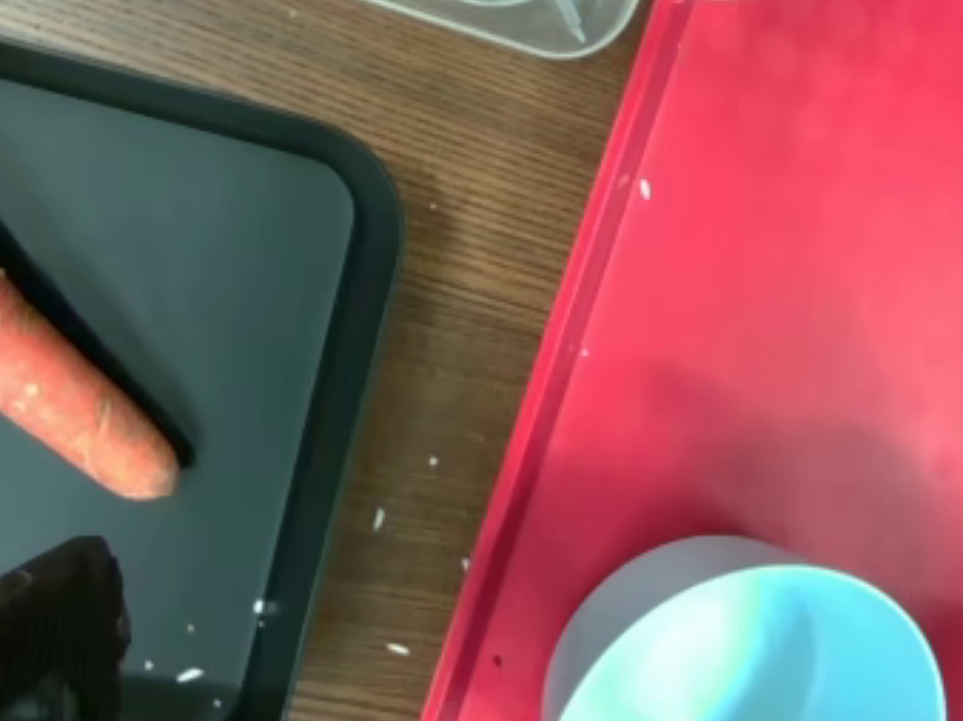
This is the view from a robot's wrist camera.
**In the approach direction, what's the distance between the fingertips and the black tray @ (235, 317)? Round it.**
Approximately 0.14 metres

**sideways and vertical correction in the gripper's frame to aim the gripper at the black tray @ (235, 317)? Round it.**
Left by 0.09 metres / down by 0.05 metres

